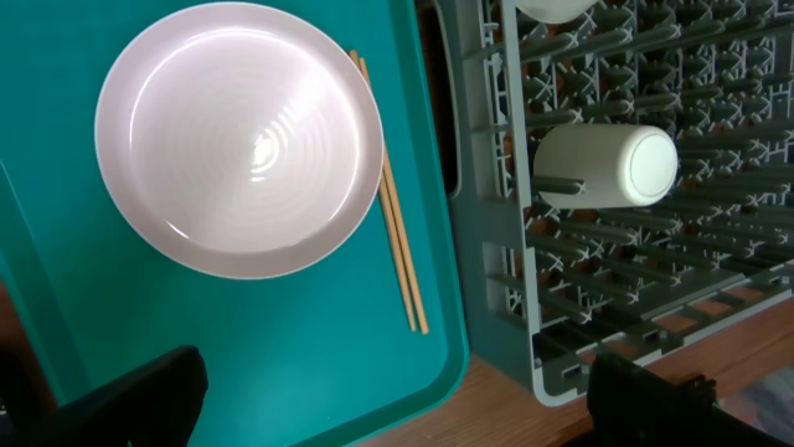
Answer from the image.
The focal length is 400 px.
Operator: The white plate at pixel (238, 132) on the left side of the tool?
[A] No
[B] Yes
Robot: B
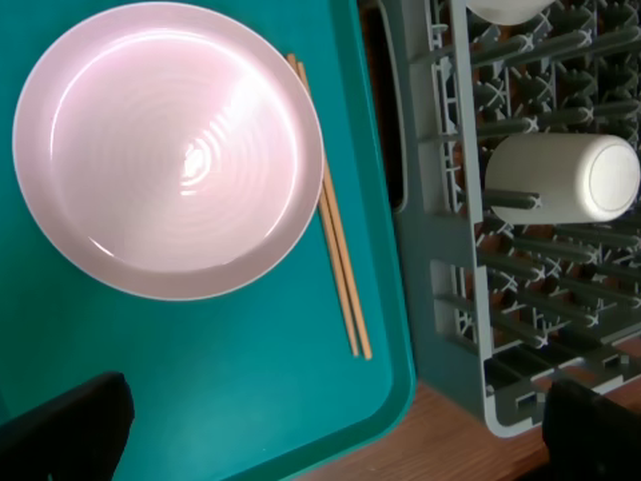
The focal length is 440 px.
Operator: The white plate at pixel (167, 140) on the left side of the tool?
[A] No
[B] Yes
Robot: B
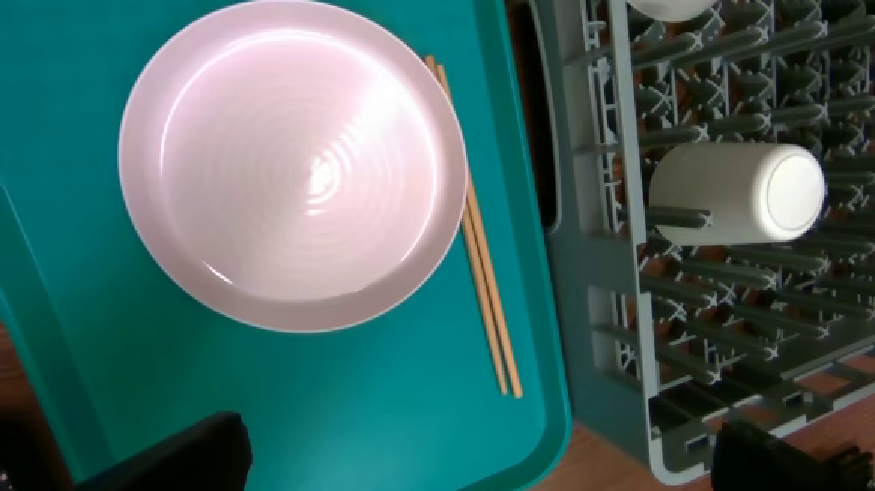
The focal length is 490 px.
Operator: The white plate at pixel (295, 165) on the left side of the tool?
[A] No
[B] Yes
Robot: B
